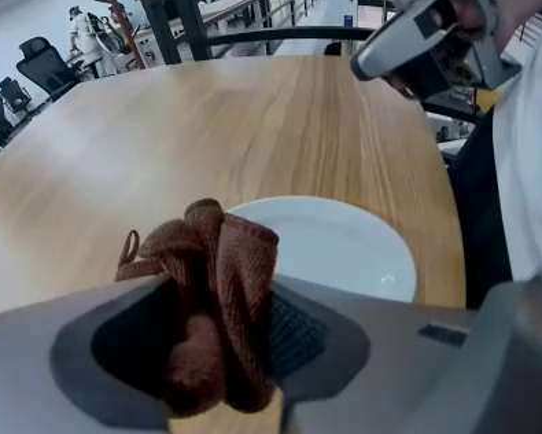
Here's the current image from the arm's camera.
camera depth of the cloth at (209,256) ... 0.098 m
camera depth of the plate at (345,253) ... 0.176 m
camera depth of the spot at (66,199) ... 0.209 m
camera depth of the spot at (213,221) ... 0.104 m
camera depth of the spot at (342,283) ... 0.165 m
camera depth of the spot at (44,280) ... 0.152 m
